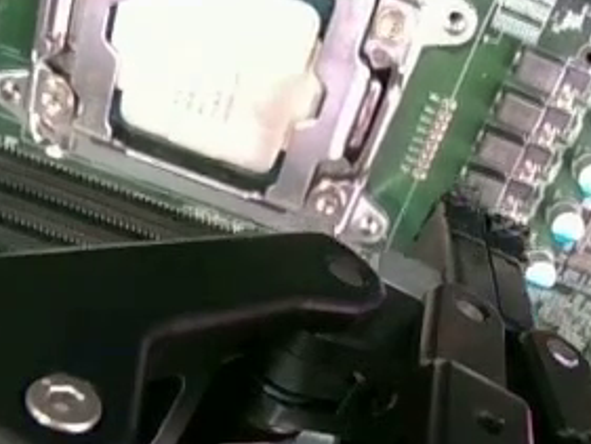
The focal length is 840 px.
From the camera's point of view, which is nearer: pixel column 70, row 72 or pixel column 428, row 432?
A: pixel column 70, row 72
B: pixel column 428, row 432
B
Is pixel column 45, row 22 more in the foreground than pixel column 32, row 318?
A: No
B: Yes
A
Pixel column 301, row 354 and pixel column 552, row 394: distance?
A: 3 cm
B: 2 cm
A
